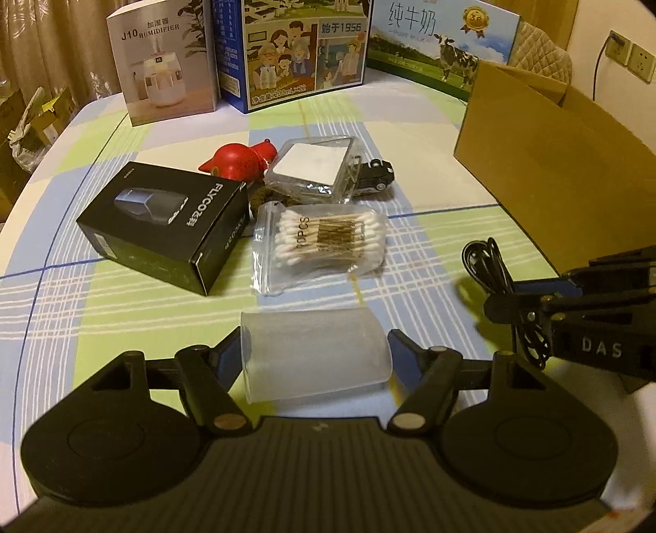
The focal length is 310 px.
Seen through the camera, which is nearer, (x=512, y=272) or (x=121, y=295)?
(x=121, y=295)

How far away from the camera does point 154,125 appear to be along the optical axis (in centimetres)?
35.5

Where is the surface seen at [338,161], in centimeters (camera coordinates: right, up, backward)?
(1.4, 8.1, -24.1)

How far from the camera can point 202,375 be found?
80 mm

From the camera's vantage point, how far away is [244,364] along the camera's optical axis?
4.89 inches

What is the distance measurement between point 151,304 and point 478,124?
0.350 meters

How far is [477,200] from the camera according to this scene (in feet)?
0.937

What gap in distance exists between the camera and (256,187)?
0.846ft

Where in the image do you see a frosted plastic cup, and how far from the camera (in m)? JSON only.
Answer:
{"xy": [316, 356], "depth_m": 0.131}

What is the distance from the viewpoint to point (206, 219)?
0.631 feet

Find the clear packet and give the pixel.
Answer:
(314,170)

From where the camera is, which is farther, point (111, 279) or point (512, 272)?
point (512, 272)

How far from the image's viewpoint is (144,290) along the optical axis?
204mm

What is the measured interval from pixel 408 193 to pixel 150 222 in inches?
8.94

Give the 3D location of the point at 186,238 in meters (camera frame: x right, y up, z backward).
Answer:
(-0.086, 0.015, -0.183)

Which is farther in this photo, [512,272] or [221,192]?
[512,272]

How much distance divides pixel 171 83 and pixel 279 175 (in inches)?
9.89

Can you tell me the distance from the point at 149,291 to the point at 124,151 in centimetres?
23.6

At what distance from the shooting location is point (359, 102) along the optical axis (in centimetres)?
40.7
